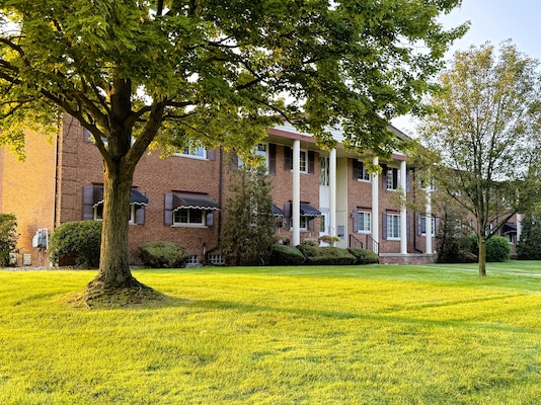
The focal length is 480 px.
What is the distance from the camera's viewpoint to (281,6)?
6.98 metres

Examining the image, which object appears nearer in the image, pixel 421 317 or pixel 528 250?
pixel 421 317

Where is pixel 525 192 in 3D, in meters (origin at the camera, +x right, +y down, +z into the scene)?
(7.57, -0.29, 14.17)

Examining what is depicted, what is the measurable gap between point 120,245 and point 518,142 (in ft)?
39.4

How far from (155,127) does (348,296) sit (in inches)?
194

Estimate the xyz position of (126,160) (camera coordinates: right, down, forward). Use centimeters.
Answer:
(-258, -75, 874)

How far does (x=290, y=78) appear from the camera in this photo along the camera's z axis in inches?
343

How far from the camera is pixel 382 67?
8788 millimetres

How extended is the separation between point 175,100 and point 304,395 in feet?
21.8

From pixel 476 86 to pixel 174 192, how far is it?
40.0 feet

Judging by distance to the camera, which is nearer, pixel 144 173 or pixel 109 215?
pixel 109 215

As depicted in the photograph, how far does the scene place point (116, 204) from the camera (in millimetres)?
8671

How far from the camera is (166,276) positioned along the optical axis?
1282cm

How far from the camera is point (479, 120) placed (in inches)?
578

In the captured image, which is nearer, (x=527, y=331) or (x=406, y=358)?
(x=406, y=358)

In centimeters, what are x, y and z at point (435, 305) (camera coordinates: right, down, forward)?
(300, 187, 871)

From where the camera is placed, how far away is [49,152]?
18.5 m

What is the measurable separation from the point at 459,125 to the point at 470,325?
30.5ft

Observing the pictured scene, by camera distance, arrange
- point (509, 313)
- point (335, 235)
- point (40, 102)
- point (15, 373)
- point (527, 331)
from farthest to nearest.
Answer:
point (335, 235) → point (40, 102) → point (509, 313) → point (527, 331) → point (15, 373)

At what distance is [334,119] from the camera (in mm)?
9402

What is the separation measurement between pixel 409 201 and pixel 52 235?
1228 centimetres

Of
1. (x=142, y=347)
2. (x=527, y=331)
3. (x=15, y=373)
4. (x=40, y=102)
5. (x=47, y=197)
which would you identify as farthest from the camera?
(x=47, y=197)

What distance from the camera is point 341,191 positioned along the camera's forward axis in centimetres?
2810
